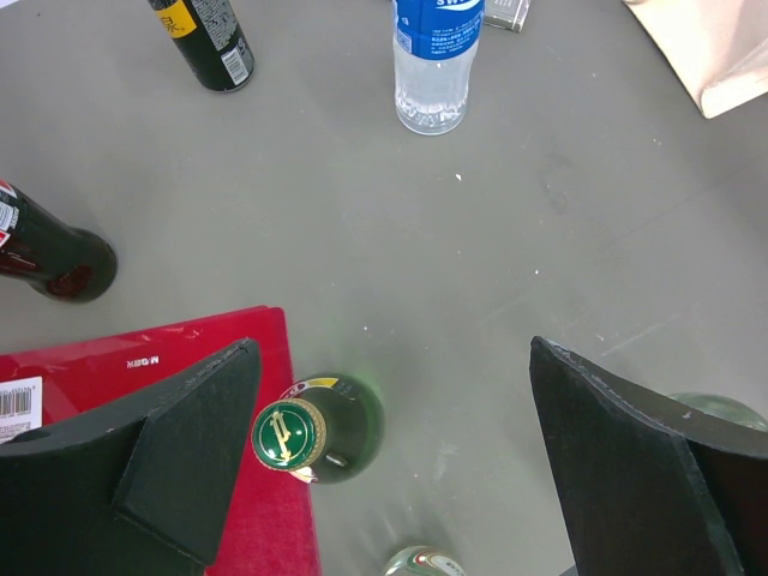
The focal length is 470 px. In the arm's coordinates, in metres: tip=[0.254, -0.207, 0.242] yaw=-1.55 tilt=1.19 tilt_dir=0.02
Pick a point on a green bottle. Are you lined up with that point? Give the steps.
Green bottle: pixel (321, 432)
Spot straight below the gripper: (399, 403)
Gap right in the picture ≈ -0.030 m
Gap up in the picture ≈ -0.025 m
Picture right, in the arm's axes = (cos(yaw), sin(yaw)) = (cos(-1.55), sin(-1.55)) = (0.021, -1.000)
Picture up, in the arm's axes = (-sin(yaw), cos(yaw)) = (1.000, 0.021)
Move = gap right · picture right + gap up · picture up = -0.030 · (0.021, -1.000) + (-0.025) · (1.000, 0.021) = (-0.026, 0.029) m
New position = tip + move = (0.254, -0.207) + (-0.026, 0.029) = (0.228, -0.178) m
Distance to move = √((-0.026)² + 0.029²) = 0.039 m
Lined up (within 0.02 m)? 0.039 ≥ 0.02, so no
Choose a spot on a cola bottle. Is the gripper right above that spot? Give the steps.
Cola bottle: pixel (63, 261)
Spot straight below the gripper: (399, 403)
Gap right in the picture ≈ -0.246 m
Gap up in the picture ≈ 0.097 m
Picture right, in the arm's axes = (cos(yaw), sin(yaw)) = (cos(-1.55), sin(-1.55)) = (0.021, -1.000)
Picture up, in the arm's axes = (-sin(yaw), cos(yaw)) = (1.000, 0.021)
Move = gap right · picture right + gap up · picture up = -0.246 · (0.021, -1.000) + 0.097 · (1.000, 0.021) = (0.092, 0.248) m
New position = tip + move = (0.254, -0.207) + (0.092, 0.248) = (0.346, 0.041) m
Distance to move = √(0.092² + 0.248²) = 0.265 m
Lined up (within 0.02 m)? 0.265 ≥ 0.02, so no
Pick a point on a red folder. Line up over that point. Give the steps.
Red folder: pixel (270, 540)
Spot straight below the gripper: (399, 403)
Gap right in the picture ≈ -0.094 m
Gap up in the picture ≈ -0.097 m
Picture right, in the arm's axes = (cos(yaw), sin(yaw)) = (cos(-1.55), sin(-1.55)) = (0.021, -1.000)
Picture up, in the arm's axes = (-sin(yaw), cos(yaw)) = (1.000, 0.021)
Move = gap right · picture right + gap up · picture up = -0.094 · (0.021, -1.000) + (-0.097) · (1.000, 0.021) = (-0.099, 0.092) m
New position = tip + move = (0.254, -0.207) + (-0.099, 0.092) = (0.155, -0.115) m
Distance to move = √((-0.099)² + 0.092²) = 0.135 m
Lined up already (within 0.02 m)? 0.135 ≥ 0.02, so no
